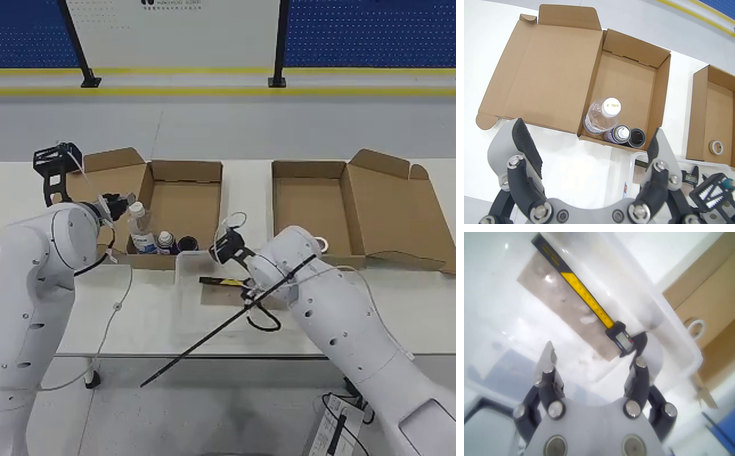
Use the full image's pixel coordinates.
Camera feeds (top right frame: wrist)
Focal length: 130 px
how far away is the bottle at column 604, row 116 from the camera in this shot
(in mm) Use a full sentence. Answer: The bottle at column 604, row 116 has a depth from the camera of 237 millimetres.
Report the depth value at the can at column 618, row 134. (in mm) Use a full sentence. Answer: In camera coordinates, the can at column 618, row 134 has a depth of 297 millimetres.
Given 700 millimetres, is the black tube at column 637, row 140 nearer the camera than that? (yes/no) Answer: Yes.
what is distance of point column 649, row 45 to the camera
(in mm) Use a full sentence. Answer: Point column 649, row 45 lies at roughly 409 millimetres from the camera.
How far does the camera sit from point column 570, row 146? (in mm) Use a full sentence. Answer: From where the picture was taken, point column 570, row 146 is about 364 millimetres away.
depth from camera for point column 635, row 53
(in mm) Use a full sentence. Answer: Point column 635, row 53 sits 439 millimetres from the camera.
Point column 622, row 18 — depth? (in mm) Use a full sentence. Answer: From the lens, point column 622, row 18 is about 1575 millimetres away.
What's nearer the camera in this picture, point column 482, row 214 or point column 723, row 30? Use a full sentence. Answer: From the camera's viewpoint, the closer of point column 482, row 214 and point column 723, row 30 is point column 482, row 214.
